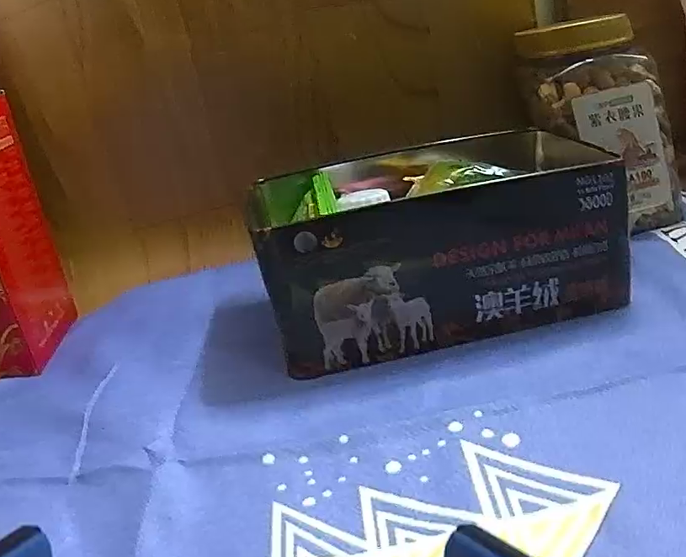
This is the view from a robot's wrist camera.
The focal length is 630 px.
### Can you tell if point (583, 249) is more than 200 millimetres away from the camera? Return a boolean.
true

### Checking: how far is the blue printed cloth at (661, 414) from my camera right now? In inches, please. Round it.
10 inches

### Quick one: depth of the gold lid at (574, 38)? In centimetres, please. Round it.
39 centimetres

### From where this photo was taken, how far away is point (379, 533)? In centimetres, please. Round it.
22 centimetres

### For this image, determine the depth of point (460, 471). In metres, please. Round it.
0.24 metres

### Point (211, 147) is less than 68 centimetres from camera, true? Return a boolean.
true

